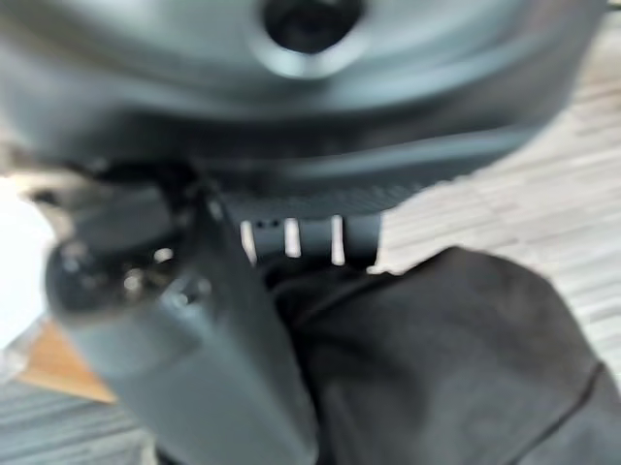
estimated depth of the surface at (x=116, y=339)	0.051 m
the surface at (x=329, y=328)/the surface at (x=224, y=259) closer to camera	the surface at (x=224, y=259)
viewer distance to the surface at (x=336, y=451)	0.084 m
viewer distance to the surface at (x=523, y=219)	0.849 m
